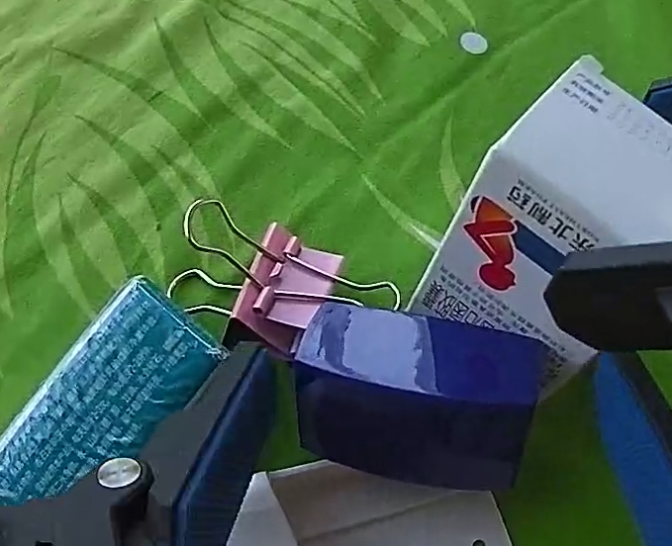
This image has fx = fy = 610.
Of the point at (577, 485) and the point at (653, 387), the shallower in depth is the point at (653, 387).
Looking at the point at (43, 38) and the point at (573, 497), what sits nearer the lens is the point at (573, 497).
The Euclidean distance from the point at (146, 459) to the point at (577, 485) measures 111mm.
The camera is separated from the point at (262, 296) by 139mm.
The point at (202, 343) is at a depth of 128mm.
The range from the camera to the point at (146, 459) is 89mm.
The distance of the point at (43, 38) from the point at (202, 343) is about 142mm.
